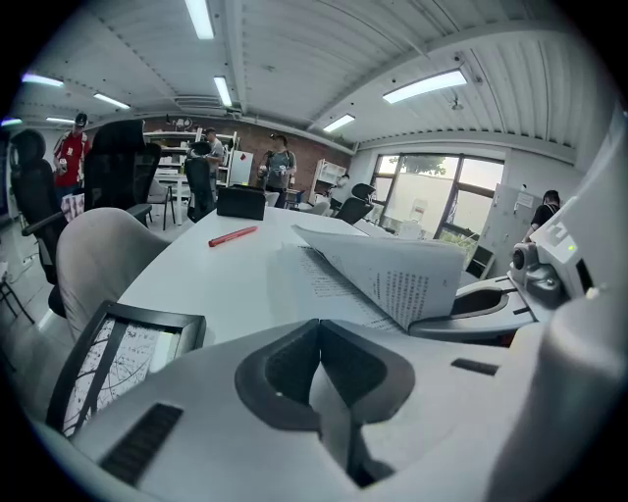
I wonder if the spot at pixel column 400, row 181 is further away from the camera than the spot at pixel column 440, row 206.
yes
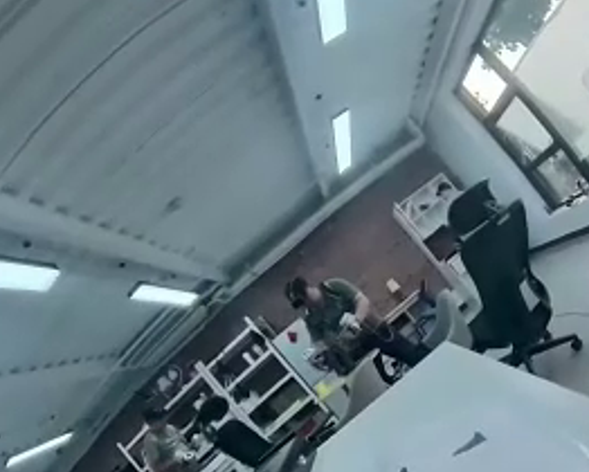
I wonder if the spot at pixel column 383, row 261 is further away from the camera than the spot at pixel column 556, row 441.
yes
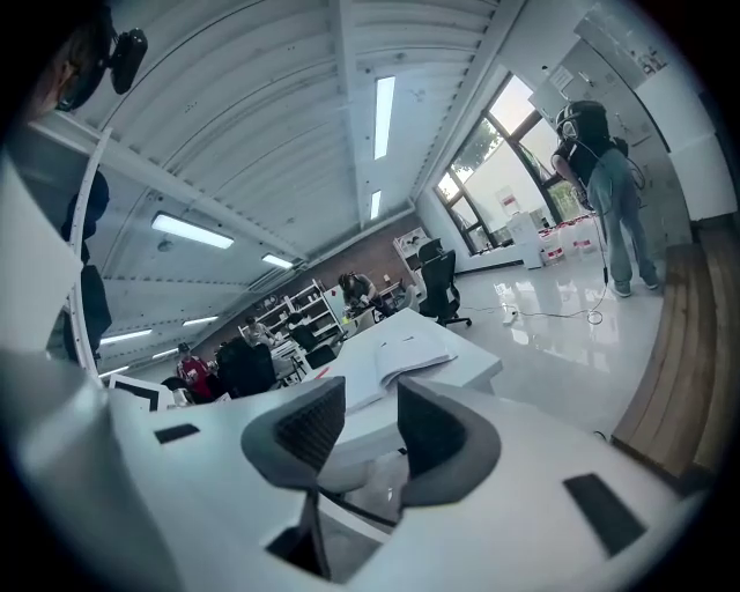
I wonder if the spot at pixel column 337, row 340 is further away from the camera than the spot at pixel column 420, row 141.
no
